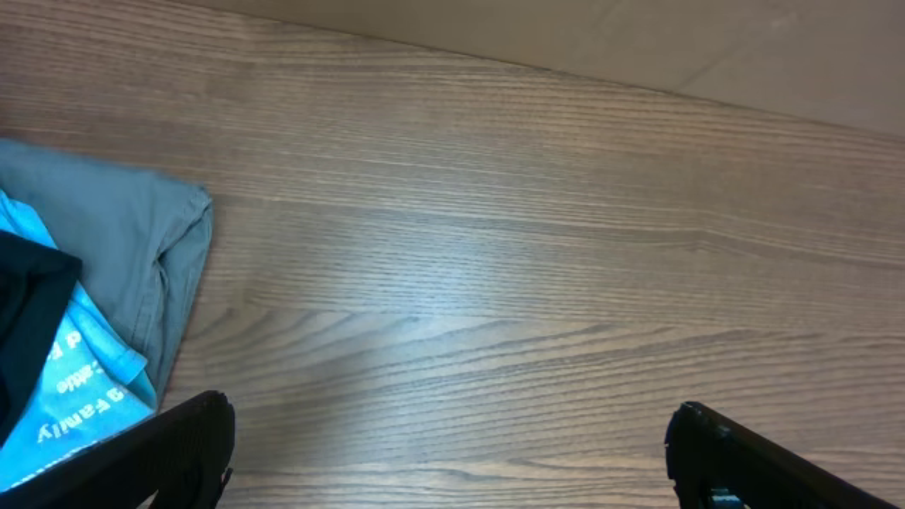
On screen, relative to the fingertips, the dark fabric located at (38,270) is higher.
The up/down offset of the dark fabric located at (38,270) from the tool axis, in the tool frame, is 39 millimetres down.
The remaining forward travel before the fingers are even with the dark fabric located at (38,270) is 137 millimetres.
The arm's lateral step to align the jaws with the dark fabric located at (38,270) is 216 millimetres left.
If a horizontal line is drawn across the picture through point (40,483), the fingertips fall above it.
